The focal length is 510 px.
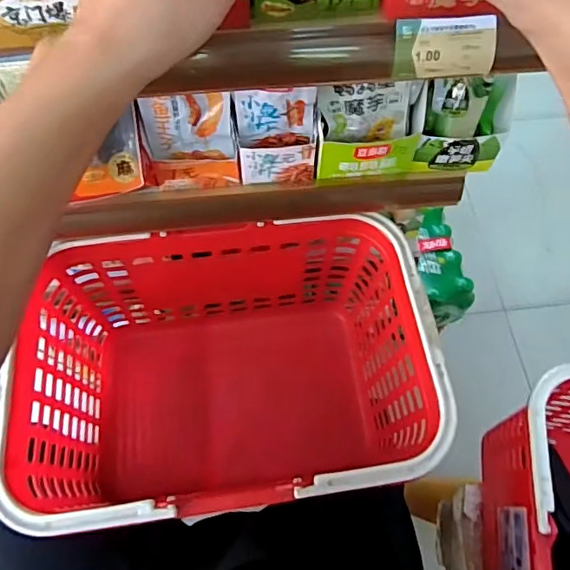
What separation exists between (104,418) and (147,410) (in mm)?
61

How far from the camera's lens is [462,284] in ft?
3.241

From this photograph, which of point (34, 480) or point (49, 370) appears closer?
point (34, 480)

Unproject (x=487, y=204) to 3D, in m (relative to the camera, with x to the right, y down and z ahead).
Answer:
(0.541, -0.217, 1.346)

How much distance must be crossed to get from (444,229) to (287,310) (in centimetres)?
45.4

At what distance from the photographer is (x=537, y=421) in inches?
21.07

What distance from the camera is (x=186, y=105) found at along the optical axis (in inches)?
17.21

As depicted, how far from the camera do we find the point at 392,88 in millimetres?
455

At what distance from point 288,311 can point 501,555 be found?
40.6 cm

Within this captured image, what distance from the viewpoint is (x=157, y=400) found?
0.744 metres

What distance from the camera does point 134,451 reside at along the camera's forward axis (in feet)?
2.363

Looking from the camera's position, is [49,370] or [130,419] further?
[130,419]

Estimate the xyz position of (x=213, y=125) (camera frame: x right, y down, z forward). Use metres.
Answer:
(-0.066, -0.147, 0.460)

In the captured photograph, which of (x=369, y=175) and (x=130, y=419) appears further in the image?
(x=130, y=419)

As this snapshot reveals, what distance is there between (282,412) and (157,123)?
1.481ft

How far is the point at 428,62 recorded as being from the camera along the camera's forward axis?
1.135ft

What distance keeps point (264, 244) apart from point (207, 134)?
185 millimetres

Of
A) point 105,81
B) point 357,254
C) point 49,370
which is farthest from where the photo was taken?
point 357,254

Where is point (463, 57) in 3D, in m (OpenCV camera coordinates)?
(0.126, -0.160, 0.346)

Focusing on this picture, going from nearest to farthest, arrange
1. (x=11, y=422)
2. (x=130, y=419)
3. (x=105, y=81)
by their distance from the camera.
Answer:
(x=105, y=81), (x=11, y=422), (x=130, y=419)

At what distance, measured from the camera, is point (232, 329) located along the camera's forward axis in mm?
778

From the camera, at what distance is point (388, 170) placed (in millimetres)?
505

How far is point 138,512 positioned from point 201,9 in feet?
1.341
